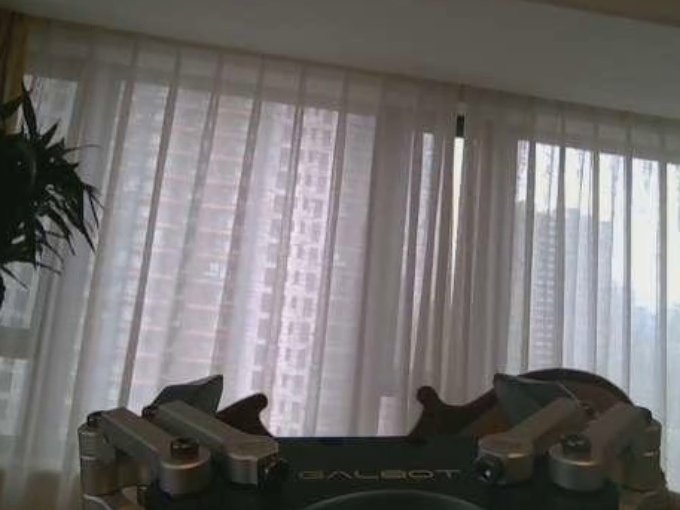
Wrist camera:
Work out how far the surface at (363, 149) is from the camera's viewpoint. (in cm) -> 270.7 centimetres
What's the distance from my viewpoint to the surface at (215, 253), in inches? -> 99.5 inches
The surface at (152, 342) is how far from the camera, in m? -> 2.431 metres
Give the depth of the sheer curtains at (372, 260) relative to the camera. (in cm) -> 263.2 centimetres
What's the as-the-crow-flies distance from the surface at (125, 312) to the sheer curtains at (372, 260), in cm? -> 108.1 centimetres
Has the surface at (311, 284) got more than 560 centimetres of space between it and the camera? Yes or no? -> no
